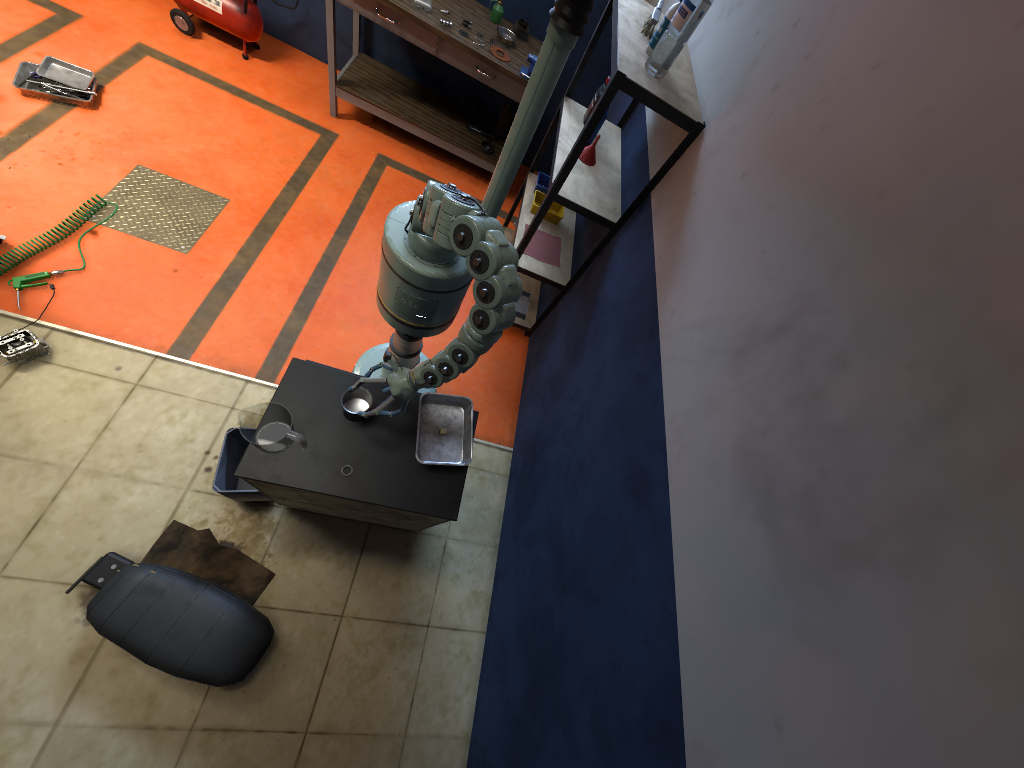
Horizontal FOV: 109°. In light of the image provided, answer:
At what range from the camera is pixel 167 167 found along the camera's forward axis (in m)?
2.169

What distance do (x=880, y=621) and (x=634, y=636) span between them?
0.572 m

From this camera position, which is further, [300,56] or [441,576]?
[300,56]

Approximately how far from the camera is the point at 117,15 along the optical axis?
2.453 meters

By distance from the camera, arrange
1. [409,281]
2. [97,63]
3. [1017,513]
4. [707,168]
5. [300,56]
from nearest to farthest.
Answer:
1. [1017,513]
2. [409,281]
3. [707,168]
4. [97,63]
5. [300,56]

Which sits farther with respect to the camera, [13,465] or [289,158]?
[289,158]

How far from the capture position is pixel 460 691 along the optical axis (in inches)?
67.27

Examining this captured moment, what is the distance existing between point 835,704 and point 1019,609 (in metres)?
0.279

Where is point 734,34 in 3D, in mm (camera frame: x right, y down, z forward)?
(847, -1330, 1382)

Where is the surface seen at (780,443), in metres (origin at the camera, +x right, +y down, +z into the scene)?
(0.562, 0.124, 0.760)

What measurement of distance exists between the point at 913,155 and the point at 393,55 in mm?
3584

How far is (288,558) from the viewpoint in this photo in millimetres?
1660

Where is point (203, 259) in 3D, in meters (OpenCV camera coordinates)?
(-1.731, -0.699, 2.038)

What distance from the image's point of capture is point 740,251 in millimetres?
1024

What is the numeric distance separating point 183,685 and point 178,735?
0.153 metres

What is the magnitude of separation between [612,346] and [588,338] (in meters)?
0.252

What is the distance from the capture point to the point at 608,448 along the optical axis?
1.335 meters

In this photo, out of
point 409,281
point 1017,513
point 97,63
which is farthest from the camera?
point 97,63

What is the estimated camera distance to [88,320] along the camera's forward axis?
5.662 ft

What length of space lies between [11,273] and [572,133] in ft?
9.169

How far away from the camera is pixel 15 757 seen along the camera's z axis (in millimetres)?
1189

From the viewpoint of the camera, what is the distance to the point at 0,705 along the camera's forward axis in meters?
1.217

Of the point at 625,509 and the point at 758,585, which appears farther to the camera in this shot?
the point at 625,509
